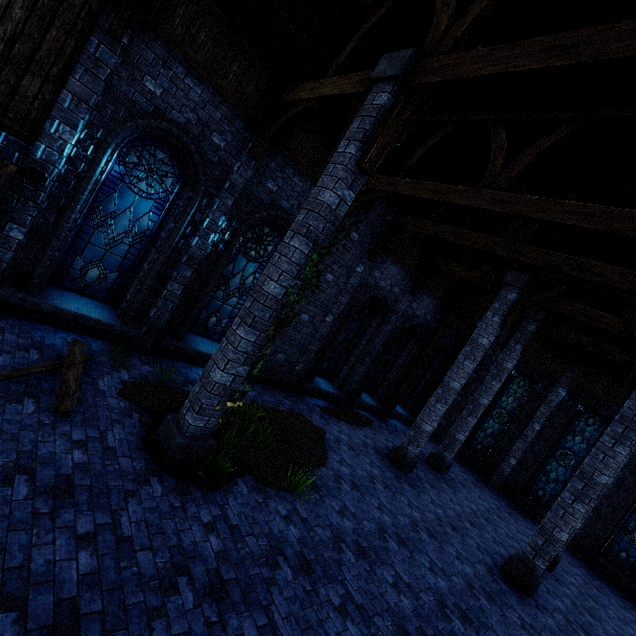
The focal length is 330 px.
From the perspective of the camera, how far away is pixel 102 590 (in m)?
3.18

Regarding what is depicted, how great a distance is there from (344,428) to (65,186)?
976 cm

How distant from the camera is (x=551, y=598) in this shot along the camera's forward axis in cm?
831

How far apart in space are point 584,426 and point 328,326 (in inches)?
493

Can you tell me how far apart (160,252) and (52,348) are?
2.74m

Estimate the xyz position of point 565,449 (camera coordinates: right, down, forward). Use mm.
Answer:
(10938, 5815, 14568)

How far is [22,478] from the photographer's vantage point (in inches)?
147

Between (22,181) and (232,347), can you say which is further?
(22,181)

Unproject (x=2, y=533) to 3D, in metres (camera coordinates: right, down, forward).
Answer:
(-2.97, 2.03, 3.16)

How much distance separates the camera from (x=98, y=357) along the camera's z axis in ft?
22.5

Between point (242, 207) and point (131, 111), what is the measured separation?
2.75m

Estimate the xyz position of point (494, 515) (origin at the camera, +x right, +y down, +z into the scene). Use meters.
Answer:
(6.36, 7.10, 11.87)

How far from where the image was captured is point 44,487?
3784 mm

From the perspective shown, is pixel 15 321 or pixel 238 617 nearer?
pixel 238 617

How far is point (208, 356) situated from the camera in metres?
8.85

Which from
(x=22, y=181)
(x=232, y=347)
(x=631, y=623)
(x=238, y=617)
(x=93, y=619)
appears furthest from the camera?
(x=631, y=623)

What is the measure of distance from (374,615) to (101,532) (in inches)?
151

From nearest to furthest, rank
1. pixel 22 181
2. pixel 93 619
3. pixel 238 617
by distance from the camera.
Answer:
pixel 93 619, pixel 238 617, pixel 22 181

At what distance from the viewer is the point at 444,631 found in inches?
204

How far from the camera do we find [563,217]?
220 inches

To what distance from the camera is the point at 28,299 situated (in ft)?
20.5

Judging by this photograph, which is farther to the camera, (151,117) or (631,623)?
(631,623)

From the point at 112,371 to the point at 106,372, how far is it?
0.16m
